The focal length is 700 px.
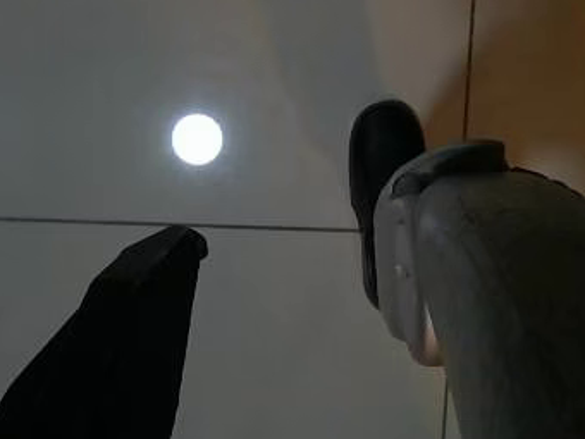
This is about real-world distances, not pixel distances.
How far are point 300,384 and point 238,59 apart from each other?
1.030 ft

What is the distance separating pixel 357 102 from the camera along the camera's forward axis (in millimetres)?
620

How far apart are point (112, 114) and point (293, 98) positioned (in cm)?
16.1

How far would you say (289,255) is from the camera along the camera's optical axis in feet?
2.17

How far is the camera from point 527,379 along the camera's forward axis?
135 millimetres

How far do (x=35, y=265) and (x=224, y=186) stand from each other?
193mm

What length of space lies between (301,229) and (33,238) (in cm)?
24.7

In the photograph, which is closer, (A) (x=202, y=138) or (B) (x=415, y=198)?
(B) (x=415, y=198)

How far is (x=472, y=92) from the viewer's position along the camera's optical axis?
0.61 meters

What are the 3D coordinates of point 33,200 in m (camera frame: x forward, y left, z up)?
(0.665, 0.234, 0.019)

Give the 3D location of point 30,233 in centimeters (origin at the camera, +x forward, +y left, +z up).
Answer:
(67.4, 24.0, -1.1)

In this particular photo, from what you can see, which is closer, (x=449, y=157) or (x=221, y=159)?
(x=449, y=157)

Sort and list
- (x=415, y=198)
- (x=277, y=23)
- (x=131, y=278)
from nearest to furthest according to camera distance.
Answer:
(x=131, y=278), (x=415, y=198), (x=277, y=23)

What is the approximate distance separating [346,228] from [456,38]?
199mm

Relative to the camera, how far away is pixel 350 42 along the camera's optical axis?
605mm

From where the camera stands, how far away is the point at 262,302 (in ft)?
2.22

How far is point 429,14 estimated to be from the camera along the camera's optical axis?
0.60 metres

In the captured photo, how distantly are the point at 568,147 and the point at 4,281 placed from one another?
21.06 inches

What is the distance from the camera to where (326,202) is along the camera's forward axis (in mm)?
647

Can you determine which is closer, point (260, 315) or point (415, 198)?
point (415, 198)

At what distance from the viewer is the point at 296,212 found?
2.135ft

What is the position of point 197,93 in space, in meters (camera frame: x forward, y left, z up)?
(0.626, 0.084, 0.112)

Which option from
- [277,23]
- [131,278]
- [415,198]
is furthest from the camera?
[277,23]
